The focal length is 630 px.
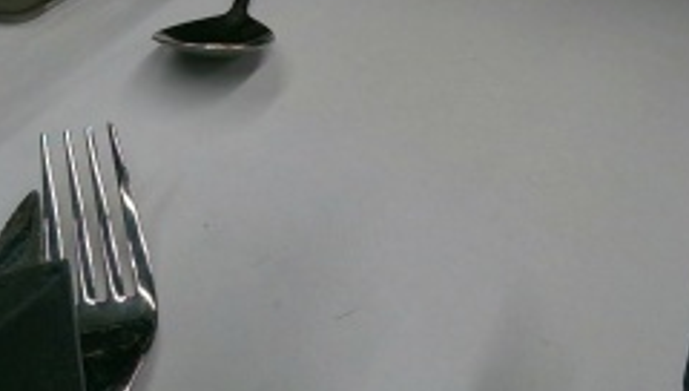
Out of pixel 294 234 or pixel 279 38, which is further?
pixel 279 38

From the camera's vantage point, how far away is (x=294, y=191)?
0.560ft

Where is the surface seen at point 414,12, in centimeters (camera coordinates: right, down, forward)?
(2.6, -6.8, 23.9)

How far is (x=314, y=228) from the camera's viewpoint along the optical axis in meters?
0.163

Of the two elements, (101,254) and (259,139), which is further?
(259,139)

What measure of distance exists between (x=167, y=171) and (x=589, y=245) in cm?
11.7

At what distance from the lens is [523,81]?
0.217 meters

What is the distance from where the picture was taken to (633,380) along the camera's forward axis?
0.468ft

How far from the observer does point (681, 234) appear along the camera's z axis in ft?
0.580

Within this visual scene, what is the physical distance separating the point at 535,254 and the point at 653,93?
0.094 meters

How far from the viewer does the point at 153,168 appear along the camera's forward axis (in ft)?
0.559

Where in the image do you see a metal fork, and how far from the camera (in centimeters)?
[96, 286], 14.2 centimeters

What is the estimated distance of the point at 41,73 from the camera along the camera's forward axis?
0.192 metres

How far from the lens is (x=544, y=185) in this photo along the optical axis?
183 millimetres

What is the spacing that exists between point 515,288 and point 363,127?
0.068 metres

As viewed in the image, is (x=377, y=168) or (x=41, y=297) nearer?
(x=41, y=297)

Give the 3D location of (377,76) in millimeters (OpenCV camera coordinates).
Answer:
(11, -39, 210)

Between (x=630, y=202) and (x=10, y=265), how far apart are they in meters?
0.164
